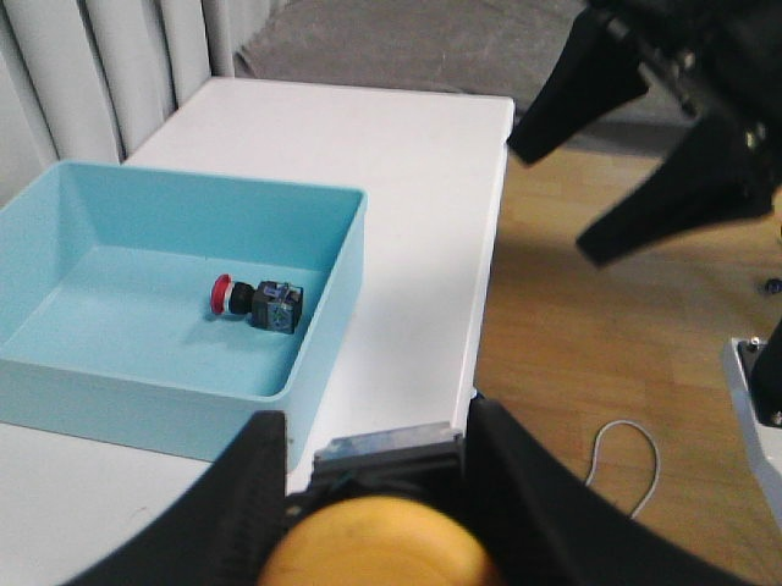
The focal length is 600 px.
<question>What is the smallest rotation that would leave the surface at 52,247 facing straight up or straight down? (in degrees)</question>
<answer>about 89°</answer>
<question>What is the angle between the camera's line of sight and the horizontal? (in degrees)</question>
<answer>about 46°</answer>
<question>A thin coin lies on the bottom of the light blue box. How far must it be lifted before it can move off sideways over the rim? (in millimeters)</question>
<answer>about 92 mm</answer>
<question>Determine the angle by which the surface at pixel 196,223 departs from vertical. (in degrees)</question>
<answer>about 2°</answer>
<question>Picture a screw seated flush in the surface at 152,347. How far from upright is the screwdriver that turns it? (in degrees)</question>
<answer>about 0°</answer>
